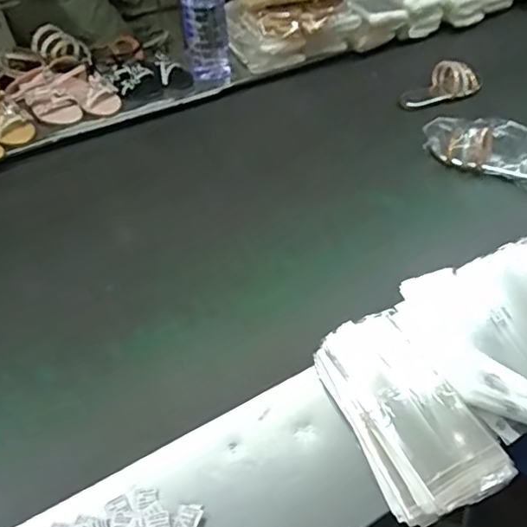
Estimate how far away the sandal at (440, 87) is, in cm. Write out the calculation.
Edges: (398, 98), (478, 79)
True span ≈ 20.0 cm
Span in pixels = √((478 − 398)² + (98 − 79)²) = 82 px
Focal length ≈ 560 px
Depth = focal length × true span ÷ span in pixels = 560 × 20.0 ÷ 82 = 136.6 cm
